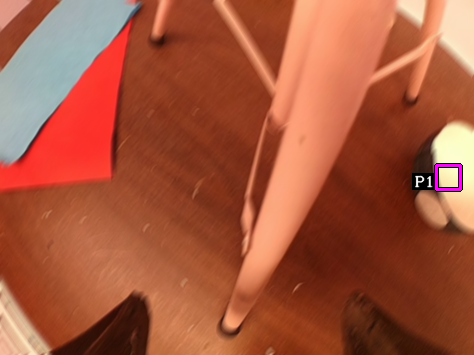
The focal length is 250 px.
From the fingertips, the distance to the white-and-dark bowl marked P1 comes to 208 millimeters.
